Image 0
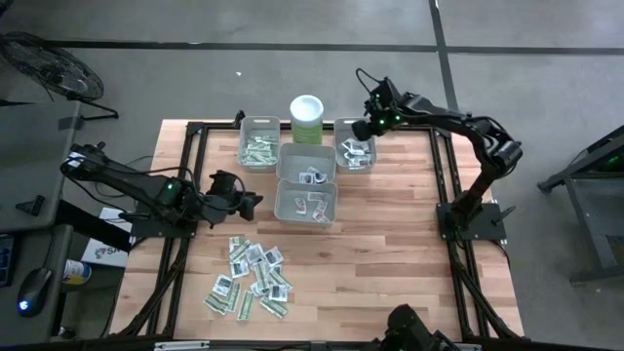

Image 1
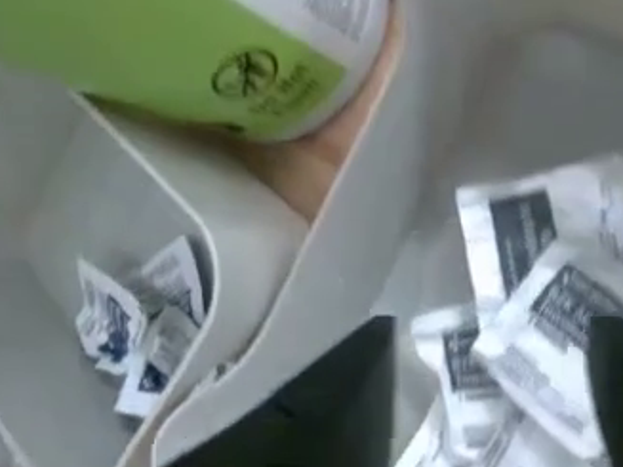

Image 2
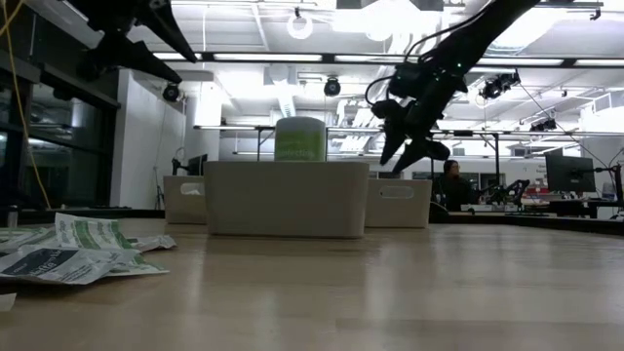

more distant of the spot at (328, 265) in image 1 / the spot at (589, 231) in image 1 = The spot at (328, 265) in image 1.
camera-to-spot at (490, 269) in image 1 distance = 19 centimetres.
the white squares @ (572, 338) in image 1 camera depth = 18 centimetres.
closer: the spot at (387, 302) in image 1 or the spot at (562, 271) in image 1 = The spot at (562, 271) in image 1.
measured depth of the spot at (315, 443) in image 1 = 6 centimetres.
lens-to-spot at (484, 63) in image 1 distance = 21 centimetres.
